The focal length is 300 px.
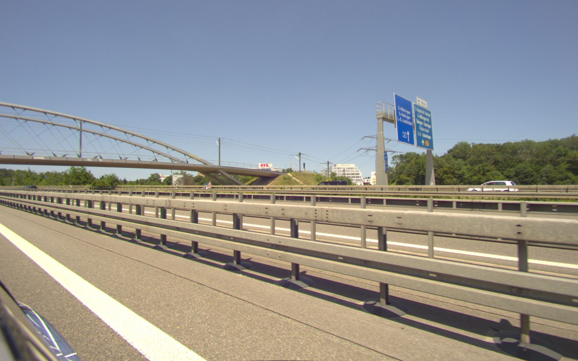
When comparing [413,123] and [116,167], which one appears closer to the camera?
[413,123]

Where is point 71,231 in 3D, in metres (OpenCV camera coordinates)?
(-6.94, 1.65, 9.77)

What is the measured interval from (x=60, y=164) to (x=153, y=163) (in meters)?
15.4

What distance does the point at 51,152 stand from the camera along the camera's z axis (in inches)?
1980

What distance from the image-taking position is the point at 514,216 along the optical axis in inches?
99.4

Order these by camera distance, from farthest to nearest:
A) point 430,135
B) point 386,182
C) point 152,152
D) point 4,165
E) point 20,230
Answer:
point 152,152 → point 4,165 → point 430,135 → point 386,182 → point 20,230

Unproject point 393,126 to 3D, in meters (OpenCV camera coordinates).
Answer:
(10.79, -5.09, 29.71)

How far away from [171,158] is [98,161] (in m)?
19.6

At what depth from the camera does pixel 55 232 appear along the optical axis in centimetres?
929

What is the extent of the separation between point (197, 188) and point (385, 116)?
989 inches

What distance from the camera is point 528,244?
2.60 meters

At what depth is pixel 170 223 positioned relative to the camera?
11.9 metres

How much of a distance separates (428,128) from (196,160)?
48.3 meters

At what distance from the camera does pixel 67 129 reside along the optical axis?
200ft

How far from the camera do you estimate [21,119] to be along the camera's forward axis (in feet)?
182

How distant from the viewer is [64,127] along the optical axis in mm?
59731

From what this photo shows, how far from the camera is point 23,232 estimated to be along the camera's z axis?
968cm

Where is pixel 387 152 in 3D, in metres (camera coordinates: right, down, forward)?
(9.62, -2.41, 28.08)

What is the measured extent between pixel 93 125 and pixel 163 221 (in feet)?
175

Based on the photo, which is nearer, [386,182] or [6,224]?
[6,224]

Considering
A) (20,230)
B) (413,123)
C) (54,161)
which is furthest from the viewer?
(54,161)

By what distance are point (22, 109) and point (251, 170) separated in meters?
45.4

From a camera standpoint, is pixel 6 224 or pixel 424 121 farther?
pixel 424 121
